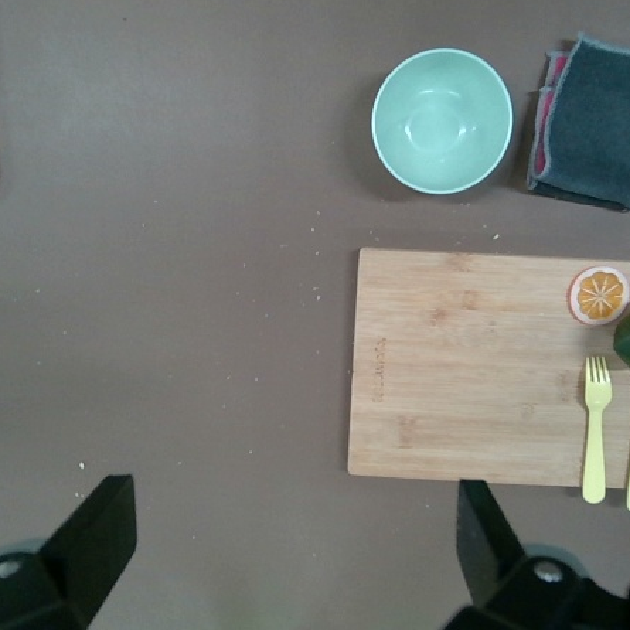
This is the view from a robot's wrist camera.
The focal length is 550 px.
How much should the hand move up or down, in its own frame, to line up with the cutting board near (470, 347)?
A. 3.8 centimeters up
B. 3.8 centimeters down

B

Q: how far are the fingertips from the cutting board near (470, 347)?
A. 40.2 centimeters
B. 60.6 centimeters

A

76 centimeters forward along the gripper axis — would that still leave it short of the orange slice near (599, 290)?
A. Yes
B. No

B

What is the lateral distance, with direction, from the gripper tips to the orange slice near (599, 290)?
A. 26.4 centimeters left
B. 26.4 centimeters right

B

